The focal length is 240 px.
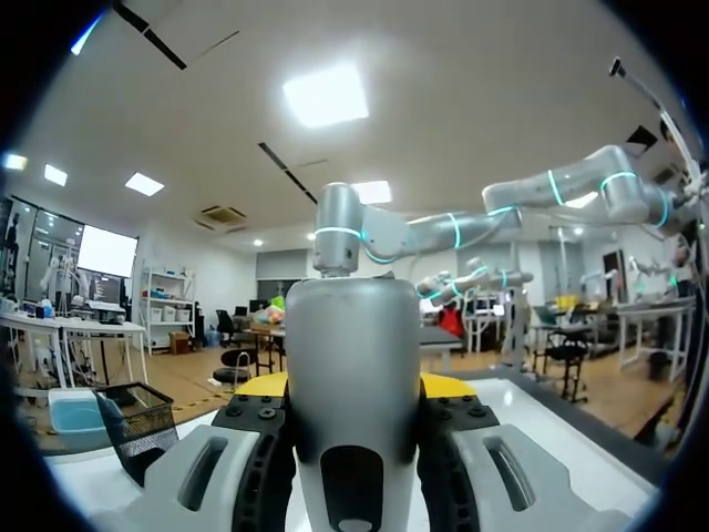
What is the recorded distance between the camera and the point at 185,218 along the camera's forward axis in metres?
3.571

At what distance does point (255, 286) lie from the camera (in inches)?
233.83

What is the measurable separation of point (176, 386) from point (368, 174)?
11.465 ft

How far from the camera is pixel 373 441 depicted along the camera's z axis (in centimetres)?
6.8

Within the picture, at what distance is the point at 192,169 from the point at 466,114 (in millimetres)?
3213

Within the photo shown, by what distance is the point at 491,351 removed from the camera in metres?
3.890

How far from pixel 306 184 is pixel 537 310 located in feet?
10.606

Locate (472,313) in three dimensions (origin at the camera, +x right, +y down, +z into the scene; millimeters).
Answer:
(2313, 800, 4402)

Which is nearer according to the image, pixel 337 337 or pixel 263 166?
pixel 337 337

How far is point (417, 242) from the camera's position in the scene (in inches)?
21.54

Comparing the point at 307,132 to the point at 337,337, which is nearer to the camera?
the point at 337,337

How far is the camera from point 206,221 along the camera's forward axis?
12.491 feet

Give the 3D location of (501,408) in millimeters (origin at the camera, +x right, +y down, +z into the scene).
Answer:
(268, 254, 332)

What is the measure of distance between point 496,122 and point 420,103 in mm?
817

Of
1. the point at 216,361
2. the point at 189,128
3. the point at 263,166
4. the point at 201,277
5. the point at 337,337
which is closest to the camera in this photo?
the point at 337,337

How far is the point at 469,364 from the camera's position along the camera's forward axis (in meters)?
3.203

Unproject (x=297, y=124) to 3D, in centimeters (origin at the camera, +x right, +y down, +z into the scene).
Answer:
(-60.5, -144.7, 187.8)

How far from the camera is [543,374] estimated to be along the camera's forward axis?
5.940 feet

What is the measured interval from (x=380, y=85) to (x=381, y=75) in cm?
10.8

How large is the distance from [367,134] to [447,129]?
818 mm

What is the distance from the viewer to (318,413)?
0.233 feet

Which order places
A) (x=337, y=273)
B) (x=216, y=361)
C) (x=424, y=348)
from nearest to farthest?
(x=337, y=273) < (x=424, y=348) < (x=216, y=361)

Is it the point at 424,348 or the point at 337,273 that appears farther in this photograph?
the point at 424,348
